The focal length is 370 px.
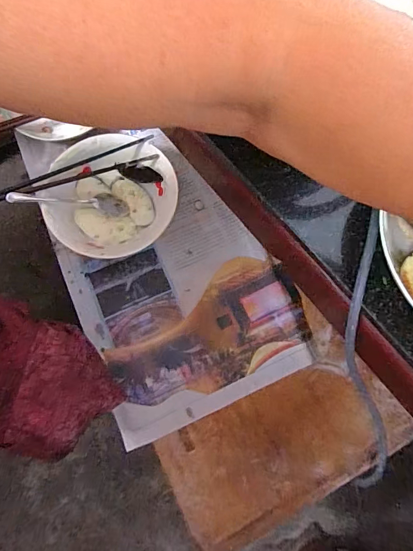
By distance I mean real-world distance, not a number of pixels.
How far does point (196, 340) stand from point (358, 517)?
1.568 ft

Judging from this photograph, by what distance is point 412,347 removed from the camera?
12.58 inches

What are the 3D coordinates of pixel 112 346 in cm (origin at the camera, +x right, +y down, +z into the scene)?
(-13.3, 9.6, 53.1)

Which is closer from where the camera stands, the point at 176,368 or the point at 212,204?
the point at 176,368

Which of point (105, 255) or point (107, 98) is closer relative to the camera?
point (107, 98)

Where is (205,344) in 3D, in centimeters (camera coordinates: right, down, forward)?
(-0.4, 9.2, 54.0)

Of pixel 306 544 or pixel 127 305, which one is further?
pixel 306 544

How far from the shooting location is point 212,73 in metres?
0.139

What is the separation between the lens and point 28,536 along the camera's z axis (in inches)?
27.46

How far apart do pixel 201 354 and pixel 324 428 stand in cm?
18.3

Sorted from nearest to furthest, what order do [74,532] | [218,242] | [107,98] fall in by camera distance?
[107,98] < [218,242] < [74,532]

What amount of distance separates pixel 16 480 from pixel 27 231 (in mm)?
491

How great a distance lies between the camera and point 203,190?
0.594 m

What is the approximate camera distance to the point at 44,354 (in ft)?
1.160

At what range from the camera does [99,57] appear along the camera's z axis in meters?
0.124

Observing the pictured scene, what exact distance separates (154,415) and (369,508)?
0.483 metres

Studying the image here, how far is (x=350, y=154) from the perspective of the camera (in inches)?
6.56

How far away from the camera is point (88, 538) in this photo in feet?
2.329

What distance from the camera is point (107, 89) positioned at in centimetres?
13.4

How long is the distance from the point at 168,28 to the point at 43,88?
52 millimetres

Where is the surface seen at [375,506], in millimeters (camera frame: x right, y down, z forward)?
(297, 402, 754)

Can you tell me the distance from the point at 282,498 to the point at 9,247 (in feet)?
2.308

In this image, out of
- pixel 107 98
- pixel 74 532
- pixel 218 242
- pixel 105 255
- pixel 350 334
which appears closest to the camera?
pixel 107 98
